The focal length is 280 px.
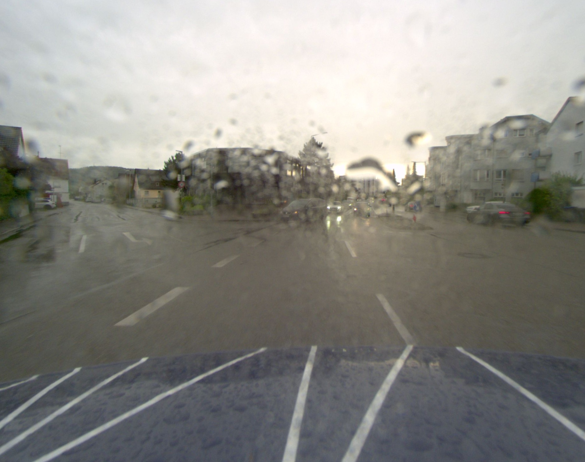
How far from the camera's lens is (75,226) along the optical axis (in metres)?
18.8

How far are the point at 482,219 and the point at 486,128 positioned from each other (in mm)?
36567

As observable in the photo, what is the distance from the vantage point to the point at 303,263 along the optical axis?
773cm

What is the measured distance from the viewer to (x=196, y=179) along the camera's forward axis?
129ft

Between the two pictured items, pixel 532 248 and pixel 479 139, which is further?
pixel 479 139

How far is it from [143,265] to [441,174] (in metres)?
52.9

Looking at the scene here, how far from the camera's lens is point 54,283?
21.0 ft

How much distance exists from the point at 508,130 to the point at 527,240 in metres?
35.8

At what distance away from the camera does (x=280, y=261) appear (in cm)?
789

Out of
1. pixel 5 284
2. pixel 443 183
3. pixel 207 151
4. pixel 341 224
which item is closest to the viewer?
pixel 5 284

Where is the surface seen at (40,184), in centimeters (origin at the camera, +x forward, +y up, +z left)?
(3178, 502, 2639)

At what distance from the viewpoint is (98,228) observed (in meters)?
17.0

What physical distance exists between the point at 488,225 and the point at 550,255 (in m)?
9.99

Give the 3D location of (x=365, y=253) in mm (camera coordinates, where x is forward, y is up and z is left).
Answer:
(8648, -666, -2276)

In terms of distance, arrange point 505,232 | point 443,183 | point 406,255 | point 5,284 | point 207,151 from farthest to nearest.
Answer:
point 443,183
point 207,151
point 505,232
point 406,255
point 5,284

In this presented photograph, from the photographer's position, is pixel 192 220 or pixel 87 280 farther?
pixel 192 220

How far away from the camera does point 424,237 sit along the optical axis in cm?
1177

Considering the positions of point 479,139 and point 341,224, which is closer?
point 341,224

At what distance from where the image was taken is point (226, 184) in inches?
1448

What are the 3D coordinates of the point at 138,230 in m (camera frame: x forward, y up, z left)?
(15.80, 0.09, 8.09)

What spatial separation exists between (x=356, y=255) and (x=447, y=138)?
1854 inches

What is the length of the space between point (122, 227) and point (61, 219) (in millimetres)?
12740

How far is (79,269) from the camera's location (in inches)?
296
